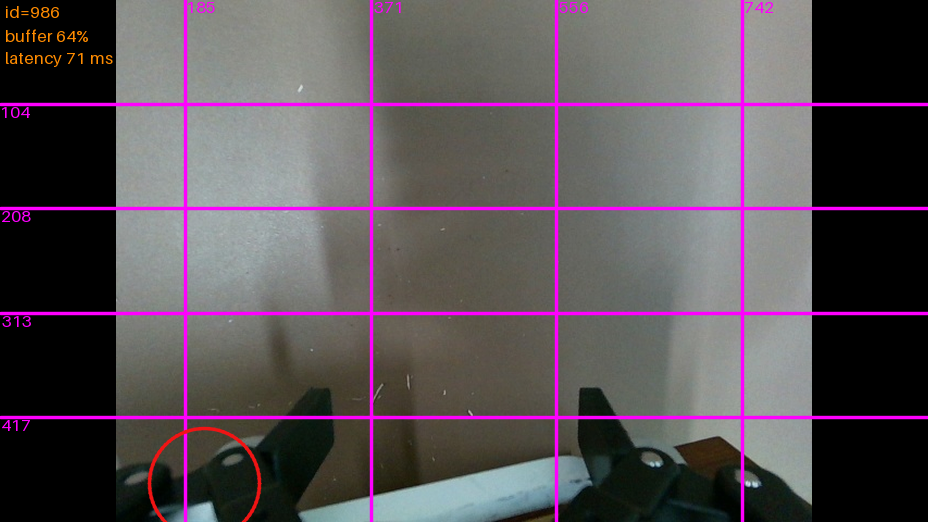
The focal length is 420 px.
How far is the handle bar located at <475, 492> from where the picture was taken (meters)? 0.126 m
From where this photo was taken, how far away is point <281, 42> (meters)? 0.207 m
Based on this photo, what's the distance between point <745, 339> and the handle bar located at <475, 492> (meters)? 0.293 m
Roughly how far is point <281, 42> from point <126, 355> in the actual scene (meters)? 0.186 m
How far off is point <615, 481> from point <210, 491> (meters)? 0.100 m
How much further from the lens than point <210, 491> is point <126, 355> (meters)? 0.123 m
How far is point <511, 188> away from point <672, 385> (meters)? 0.202 m
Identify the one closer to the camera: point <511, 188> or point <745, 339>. point <511, 188>
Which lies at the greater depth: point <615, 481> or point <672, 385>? point <672, 385>
